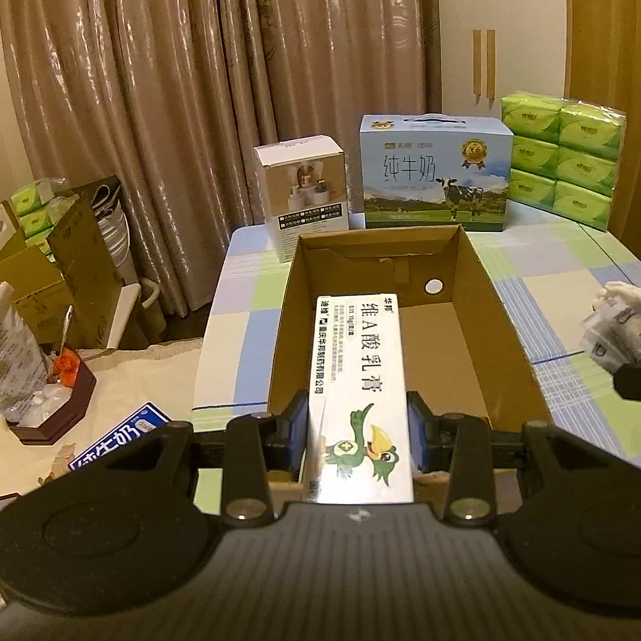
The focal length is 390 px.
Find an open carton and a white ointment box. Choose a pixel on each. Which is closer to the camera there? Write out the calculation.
Open carton: pixel (478, 308), depth ≈ 42.9 cm
White ointment box: pixel (356, 390), depth ≈ 14.6 cm
Depths: 14.6 < 42.9
Closer: white ointment box
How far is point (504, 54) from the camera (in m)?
0.845
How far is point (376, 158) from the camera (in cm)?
64.0
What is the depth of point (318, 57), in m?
1.230
